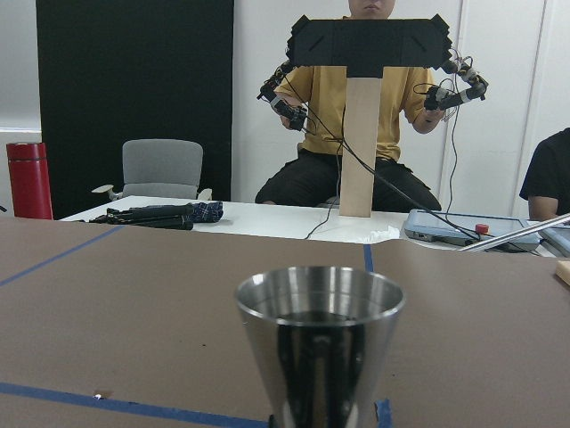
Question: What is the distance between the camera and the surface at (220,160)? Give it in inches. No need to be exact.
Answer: 95 inches.

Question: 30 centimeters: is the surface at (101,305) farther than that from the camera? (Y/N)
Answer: Y.

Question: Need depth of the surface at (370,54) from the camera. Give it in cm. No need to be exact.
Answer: 112 centimeters.

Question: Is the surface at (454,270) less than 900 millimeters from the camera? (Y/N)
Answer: Y.

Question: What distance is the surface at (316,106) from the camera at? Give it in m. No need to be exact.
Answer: 1.65 meters.

